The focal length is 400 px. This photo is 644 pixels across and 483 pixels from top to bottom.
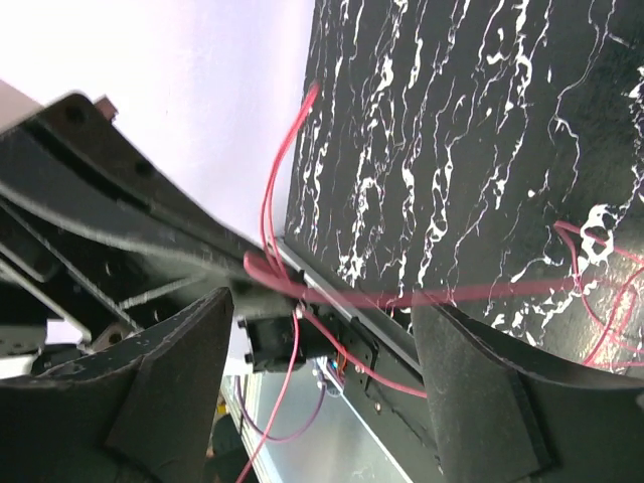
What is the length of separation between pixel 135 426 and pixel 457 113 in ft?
1.323

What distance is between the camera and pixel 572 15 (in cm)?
30.1

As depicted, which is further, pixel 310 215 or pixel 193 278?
pixel 310 215

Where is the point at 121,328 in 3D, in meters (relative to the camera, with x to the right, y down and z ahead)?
(-0.090, 0.036, 0.172)

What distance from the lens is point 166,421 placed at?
0.293 ft

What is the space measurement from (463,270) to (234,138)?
511mm

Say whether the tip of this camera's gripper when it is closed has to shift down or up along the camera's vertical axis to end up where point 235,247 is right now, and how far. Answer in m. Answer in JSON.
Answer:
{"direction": "up", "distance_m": 0.019}

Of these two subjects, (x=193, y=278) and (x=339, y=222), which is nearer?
(x=193, y=278)

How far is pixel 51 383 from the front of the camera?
0.059 meters

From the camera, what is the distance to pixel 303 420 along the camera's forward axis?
720 mm

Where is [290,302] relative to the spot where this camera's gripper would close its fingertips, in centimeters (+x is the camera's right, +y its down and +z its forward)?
(-1.2, 0.2, 0.0)

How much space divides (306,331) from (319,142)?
30.5cm

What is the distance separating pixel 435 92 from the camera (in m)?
0.424

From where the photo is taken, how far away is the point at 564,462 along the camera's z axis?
6.1 cm

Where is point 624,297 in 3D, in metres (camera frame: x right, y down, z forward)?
(0.211, 0.036, 0.275)

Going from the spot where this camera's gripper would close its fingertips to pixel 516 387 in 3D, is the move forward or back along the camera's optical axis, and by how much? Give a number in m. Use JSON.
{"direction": "back", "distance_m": 0.079}

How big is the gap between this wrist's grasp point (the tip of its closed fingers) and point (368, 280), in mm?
395

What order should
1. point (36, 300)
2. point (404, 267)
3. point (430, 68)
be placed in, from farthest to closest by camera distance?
point (404, 267)
point (430, 68)
point (36, 300)

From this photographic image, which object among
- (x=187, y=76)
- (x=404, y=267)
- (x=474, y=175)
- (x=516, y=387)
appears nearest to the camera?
(x=516, y=387)

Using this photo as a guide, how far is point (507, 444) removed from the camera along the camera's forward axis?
0.074 metres

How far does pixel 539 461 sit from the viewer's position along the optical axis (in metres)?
0.066

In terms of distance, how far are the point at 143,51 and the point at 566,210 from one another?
0.634 metres

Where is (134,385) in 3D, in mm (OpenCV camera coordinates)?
(-37, 27, 74)

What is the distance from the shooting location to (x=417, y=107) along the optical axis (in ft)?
1.475

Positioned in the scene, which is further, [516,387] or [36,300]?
[36,300]

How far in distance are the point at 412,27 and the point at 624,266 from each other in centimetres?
34.0

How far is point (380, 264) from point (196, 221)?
386mm
